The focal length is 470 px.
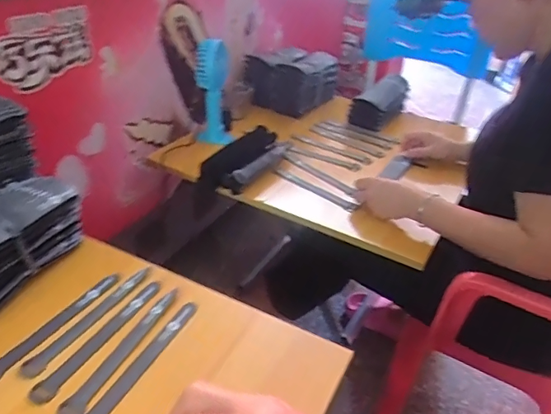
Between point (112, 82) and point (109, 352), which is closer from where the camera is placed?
point (109, 352)

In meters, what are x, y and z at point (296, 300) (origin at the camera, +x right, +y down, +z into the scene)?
(0.044, 0.203, 1.018)

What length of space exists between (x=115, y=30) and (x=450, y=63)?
1.05 meters

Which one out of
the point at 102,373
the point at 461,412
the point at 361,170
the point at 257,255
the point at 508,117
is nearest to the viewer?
the point at 102,373

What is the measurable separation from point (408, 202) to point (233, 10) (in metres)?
0.72

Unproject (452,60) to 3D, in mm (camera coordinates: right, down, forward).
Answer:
(531, -440, 1430)

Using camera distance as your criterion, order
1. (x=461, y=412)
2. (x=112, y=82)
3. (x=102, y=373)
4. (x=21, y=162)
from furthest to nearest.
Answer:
1. (x=461, y=412)
2. (x=112, y=82)
3. (x=21, y=162)
4. (x=102, y=373)

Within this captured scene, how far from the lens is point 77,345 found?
20.55 inches

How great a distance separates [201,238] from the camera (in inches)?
59.98

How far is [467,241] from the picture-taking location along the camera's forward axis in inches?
29.00

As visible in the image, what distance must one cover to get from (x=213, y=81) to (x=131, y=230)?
1.283 ft

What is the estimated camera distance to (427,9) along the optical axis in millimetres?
801

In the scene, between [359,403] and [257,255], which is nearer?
[359,403]

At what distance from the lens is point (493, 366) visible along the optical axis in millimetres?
841

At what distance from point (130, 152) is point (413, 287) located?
24.87 inches

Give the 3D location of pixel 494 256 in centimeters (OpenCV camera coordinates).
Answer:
(32.1, 7.3, 70.1)

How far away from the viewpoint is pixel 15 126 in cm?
61.1

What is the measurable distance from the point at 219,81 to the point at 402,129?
1.469 feet

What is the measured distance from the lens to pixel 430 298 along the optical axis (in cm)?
85.2

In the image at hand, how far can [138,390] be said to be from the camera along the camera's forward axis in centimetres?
48.6

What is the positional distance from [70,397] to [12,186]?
12.67 inches

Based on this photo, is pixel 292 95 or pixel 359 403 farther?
pixel 292 95

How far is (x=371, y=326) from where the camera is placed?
4.122ft
